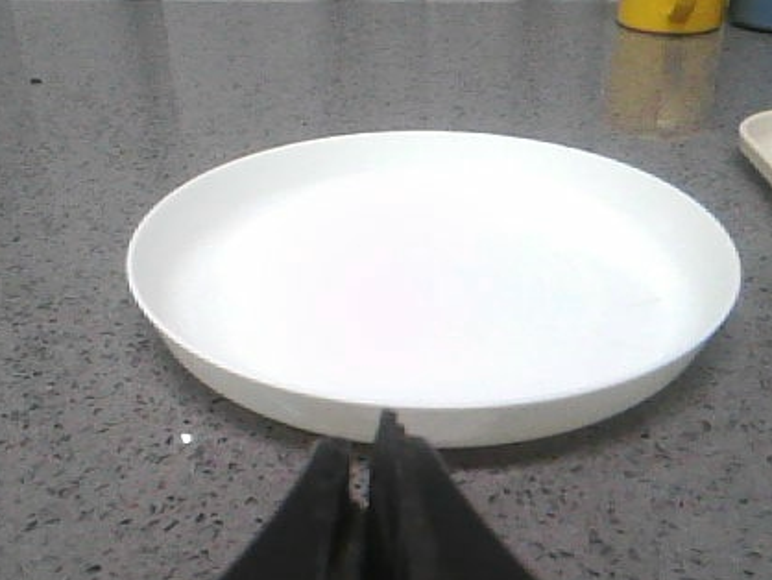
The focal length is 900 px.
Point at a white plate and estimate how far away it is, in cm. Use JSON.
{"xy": [495, 289], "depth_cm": 28.7}
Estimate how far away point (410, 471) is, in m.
0.10
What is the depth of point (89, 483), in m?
0.21
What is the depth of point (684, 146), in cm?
40.4
